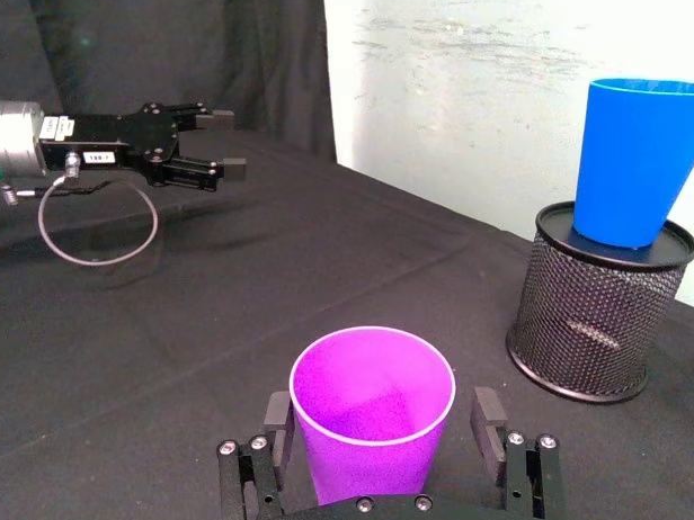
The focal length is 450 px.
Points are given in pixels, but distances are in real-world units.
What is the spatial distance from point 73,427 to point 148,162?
0.635 ft

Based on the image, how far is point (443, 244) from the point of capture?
1.473 feet

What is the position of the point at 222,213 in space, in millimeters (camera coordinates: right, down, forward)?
(-144, -54, 516)

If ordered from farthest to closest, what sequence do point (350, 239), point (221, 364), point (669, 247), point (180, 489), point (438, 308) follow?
point (350, 239), point (438, 308), point (221, 364), point (669, 247), point (180, 489)

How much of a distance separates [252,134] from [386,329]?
743 millimetres

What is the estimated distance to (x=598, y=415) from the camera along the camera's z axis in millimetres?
258

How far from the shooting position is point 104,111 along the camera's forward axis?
0.784m

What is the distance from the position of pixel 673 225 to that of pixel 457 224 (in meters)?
0.244

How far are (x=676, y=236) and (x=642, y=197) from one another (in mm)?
52

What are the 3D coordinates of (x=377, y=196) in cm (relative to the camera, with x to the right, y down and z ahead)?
(4.0, -8.1, 56.6)

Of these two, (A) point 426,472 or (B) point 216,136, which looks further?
(B) point 216,136

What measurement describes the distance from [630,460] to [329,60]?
1007 millimetres

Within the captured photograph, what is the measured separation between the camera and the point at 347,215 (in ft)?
1.683

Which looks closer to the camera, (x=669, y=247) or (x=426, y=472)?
(x=426, y=472)

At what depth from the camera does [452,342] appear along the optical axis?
317 millimetres

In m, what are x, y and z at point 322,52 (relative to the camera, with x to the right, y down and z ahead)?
(-0.052, -0.446, 0.946)

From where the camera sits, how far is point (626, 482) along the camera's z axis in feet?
0.723

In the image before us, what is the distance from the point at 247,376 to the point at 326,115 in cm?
82.1

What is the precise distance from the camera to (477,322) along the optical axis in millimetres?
337

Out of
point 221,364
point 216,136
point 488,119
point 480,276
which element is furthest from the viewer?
point 216,136

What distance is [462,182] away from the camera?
2.868ft

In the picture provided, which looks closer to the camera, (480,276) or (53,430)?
(53,430)

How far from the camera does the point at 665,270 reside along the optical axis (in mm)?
221
